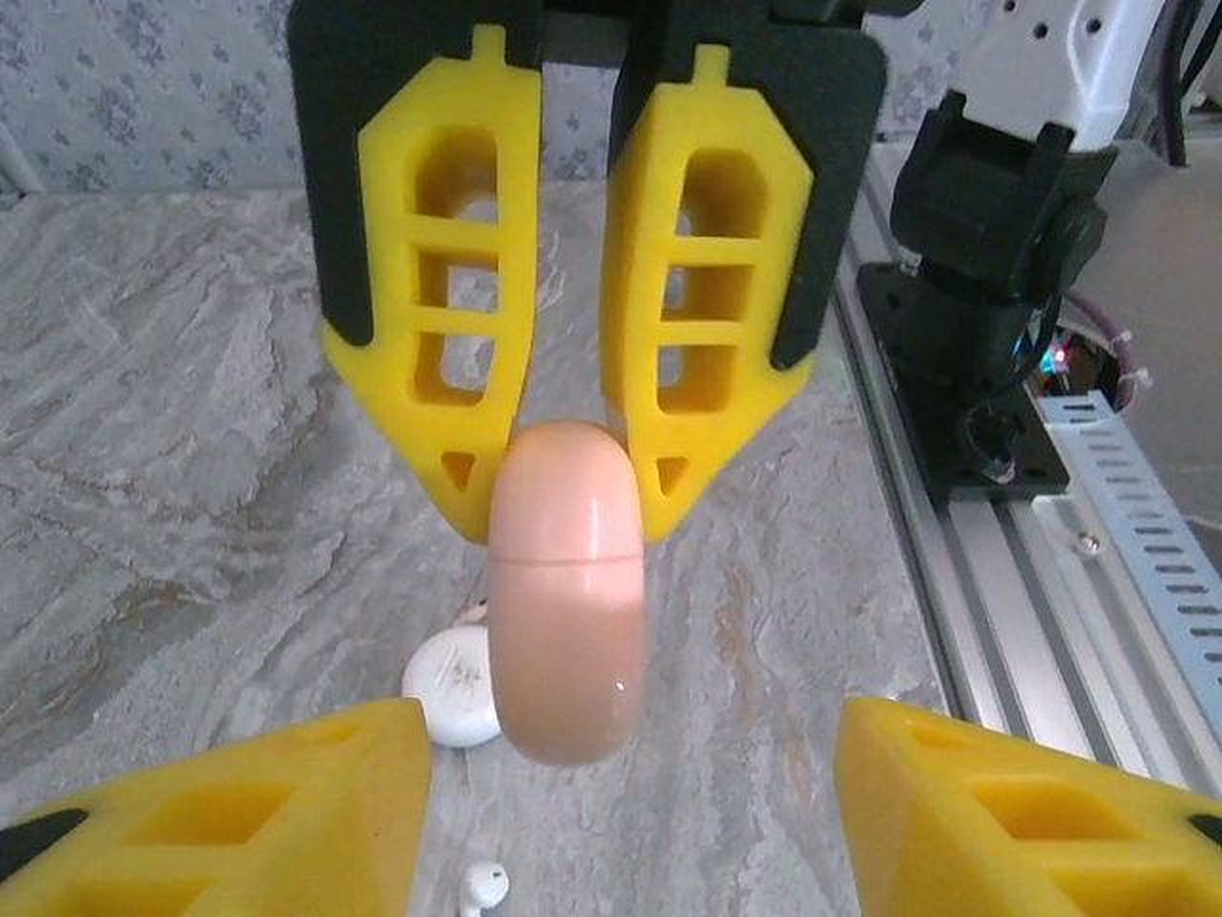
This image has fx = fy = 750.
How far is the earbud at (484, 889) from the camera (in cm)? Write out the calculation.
True span ≈ 1.7 cm
Opposite edges: (461, 889), (508, 889)
Span in pixels = 508 − 461 = 47 px
Distance = focal length × true span ÷ span in pixels = 750 × 1.7 ÷ 47 = 27.1 cm
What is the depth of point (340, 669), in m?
0.32
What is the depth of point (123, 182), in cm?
69.9
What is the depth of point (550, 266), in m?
0.53
